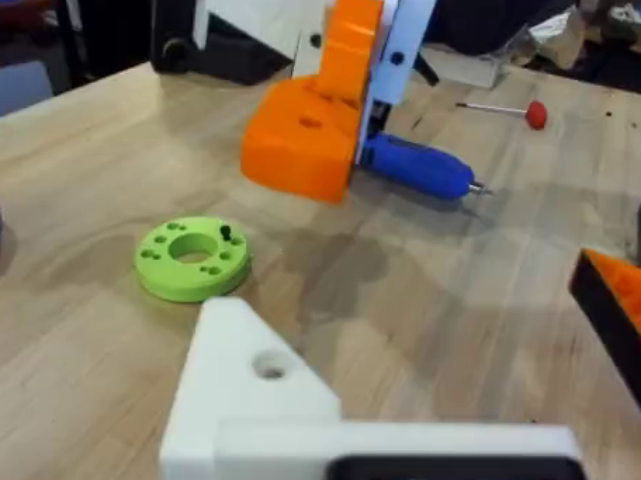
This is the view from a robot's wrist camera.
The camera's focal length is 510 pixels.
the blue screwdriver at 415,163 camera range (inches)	20.3
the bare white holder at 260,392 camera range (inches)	5.0
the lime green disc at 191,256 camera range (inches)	17.1
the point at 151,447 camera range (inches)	11.8
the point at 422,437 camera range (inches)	4.0
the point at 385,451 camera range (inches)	3.9
